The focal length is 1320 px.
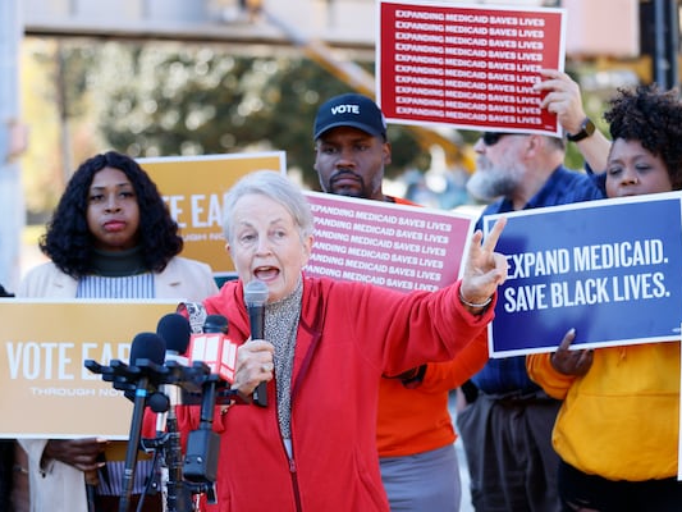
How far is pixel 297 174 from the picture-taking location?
109ft

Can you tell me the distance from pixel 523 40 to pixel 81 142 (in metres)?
52.5

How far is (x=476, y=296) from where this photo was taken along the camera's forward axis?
398 cm

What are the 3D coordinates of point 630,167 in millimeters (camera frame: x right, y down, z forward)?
(1089, -335, 4985)

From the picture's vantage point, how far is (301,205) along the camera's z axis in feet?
14.1

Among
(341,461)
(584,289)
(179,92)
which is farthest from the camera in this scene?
(179,92)

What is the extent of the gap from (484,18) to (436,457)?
1.90 meters

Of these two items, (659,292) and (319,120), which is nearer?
(659,292)

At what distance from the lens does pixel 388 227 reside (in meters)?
5.45

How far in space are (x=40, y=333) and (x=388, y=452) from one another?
146cm

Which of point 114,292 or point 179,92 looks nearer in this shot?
point 114,292

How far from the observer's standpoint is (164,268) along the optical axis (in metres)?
5.64

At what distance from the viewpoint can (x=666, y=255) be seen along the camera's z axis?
478 centimetres

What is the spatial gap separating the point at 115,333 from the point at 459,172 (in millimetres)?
18888

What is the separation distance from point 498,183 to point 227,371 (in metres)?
3.47

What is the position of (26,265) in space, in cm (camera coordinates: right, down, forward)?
(-746, 23, 3130)

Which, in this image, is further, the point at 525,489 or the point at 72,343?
the point at 525,489

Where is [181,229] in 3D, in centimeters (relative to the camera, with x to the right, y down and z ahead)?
(-77, -13, 636)

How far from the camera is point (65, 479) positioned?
17.5ft

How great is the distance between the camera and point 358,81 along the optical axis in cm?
2095

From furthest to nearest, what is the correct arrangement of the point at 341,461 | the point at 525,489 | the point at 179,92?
the point at 179,92 → the point at 525,489 → the point at 341,461

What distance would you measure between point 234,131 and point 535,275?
91.4 feet

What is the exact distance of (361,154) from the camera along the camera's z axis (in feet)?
18.8
